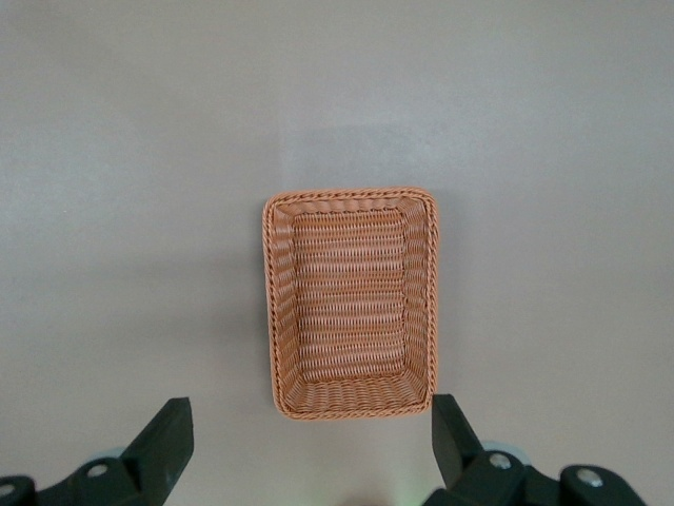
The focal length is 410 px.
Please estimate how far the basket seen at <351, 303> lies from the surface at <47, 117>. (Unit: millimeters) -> That's roughly 535 mm.
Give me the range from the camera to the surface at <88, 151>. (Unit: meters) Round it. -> Roughly 0.61 m.
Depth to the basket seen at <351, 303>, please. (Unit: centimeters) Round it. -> Around 65 cm.
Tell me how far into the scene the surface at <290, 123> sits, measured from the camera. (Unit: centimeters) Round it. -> Roughly 61 cm.
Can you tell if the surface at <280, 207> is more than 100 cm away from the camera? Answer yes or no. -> No.
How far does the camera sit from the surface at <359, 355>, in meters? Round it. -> Looks like 0.66 m.
